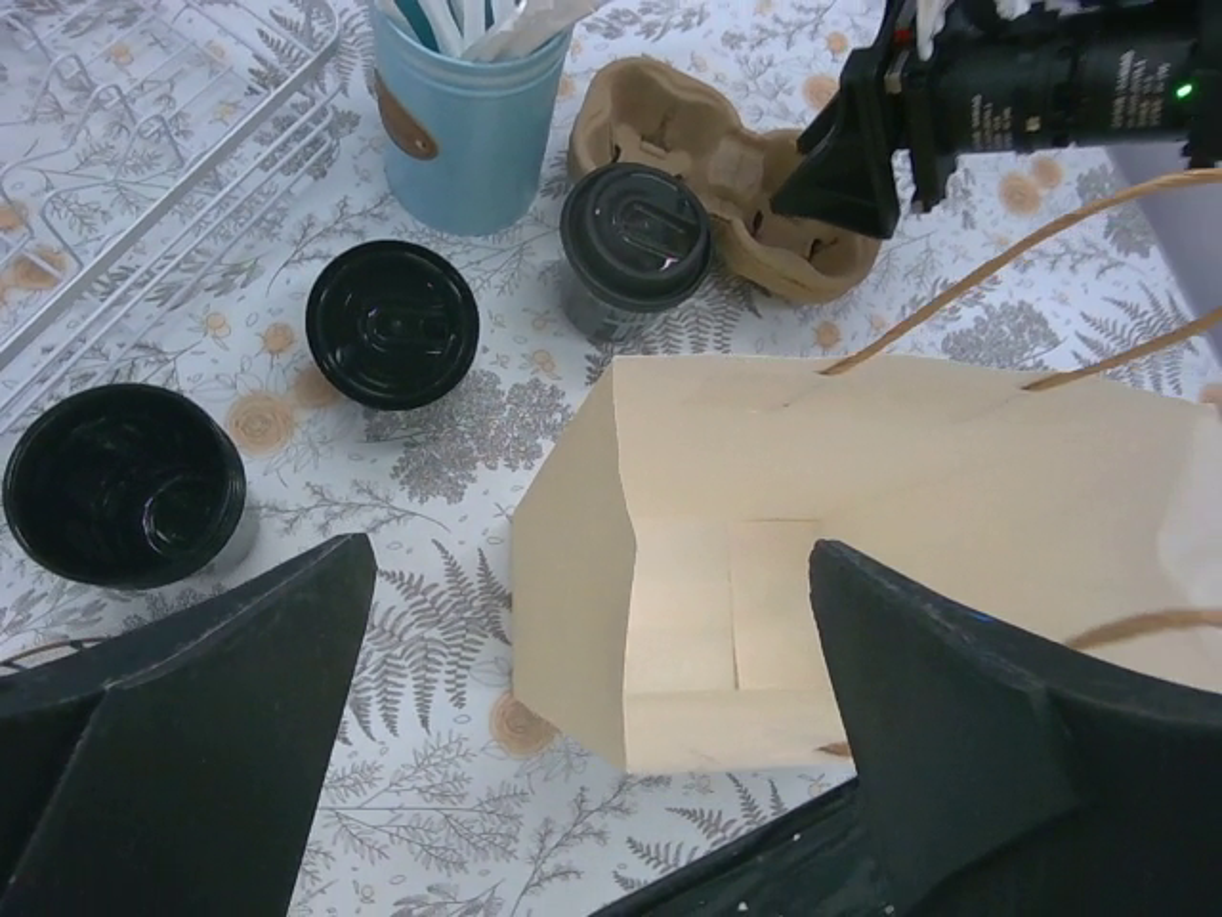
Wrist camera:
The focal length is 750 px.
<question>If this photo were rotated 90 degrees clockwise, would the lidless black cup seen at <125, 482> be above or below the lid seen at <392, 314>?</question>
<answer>Above.</answer>
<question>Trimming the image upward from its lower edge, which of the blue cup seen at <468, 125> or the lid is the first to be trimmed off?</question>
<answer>The lid.</answer>
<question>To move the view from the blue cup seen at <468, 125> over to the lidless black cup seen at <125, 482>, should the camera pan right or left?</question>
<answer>Left.</answer>
